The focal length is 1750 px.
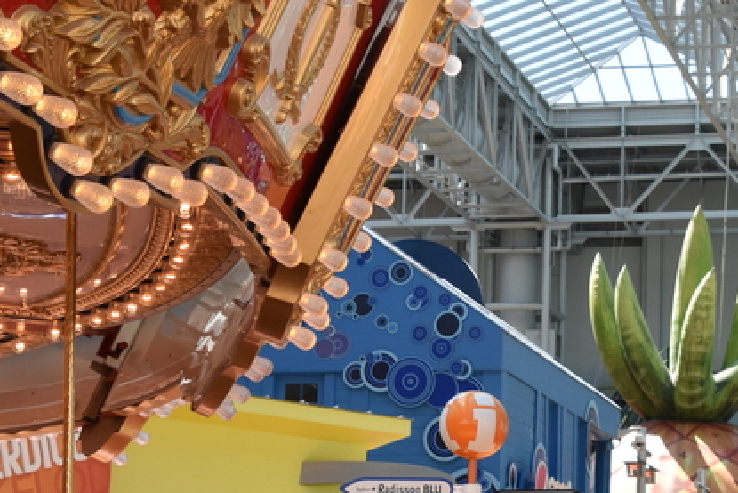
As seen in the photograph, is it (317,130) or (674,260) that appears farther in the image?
(674,260)

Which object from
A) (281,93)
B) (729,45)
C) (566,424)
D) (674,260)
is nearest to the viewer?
(281,93)

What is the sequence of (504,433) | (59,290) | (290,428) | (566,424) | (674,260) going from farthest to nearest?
(674,260) → (566,424) → (504,433) → (290,428) → (59,290)

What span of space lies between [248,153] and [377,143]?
0.72 meters

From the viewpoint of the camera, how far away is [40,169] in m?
3.56

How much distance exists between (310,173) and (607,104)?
103 feet

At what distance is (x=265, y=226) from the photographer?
4.49 meters

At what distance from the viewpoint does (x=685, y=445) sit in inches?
1139

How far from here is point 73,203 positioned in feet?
12.4

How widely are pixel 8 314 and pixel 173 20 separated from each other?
2872 millimetres

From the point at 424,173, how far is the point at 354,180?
27416 mm

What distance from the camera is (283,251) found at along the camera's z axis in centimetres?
470

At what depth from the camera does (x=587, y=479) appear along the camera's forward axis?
23.0 meters

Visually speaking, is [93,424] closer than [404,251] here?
Yes

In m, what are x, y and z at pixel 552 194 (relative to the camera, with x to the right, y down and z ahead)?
(3.80, -1.08, 36.41)

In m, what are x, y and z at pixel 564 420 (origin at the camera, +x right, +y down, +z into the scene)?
(2.45, 2.19, 21.88)

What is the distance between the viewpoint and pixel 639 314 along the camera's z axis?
2904cm

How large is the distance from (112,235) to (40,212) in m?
0.51

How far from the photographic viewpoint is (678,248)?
3931cm

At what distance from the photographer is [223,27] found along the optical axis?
12.6 feet

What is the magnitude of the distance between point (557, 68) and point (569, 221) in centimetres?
309

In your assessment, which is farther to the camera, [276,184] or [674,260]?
[674,260]

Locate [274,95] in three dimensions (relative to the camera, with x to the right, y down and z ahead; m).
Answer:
(-0.23, -0.37, 4.37)
